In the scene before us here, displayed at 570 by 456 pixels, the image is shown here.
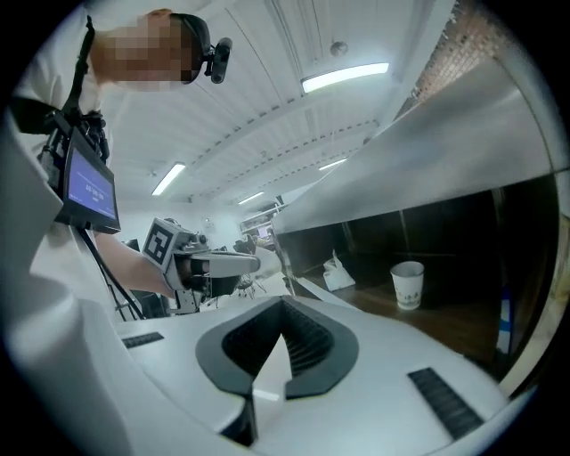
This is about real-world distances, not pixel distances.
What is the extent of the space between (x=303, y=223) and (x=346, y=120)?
9.475 ft

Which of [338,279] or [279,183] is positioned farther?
[279,183]

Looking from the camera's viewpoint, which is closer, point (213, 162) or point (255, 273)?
point (255, 273)

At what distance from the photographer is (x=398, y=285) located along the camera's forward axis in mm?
204

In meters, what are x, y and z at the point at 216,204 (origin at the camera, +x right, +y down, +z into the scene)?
(-2.016, -0.690, 3.716)

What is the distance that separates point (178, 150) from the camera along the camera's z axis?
1649 mm

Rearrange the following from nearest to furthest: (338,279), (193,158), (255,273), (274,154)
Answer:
(255,273)
(338,279)
(193,158)
(274,154)

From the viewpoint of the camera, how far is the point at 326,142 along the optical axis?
8.275 ft

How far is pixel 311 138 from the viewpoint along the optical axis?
246.5 centimetres

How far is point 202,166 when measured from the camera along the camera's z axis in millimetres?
2280

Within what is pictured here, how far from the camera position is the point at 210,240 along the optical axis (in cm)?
338.7

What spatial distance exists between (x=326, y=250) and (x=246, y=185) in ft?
11.565

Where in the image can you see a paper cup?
(407, 283)

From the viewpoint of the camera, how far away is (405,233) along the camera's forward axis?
1.346ft

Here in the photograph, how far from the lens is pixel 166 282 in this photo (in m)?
0.157

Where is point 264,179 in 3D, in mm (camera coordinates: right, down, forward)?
(-561, -1370, 3672)

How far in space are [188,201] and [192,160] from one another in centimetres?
158.7

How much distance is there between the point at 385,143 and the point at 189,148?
261.7 centimetres
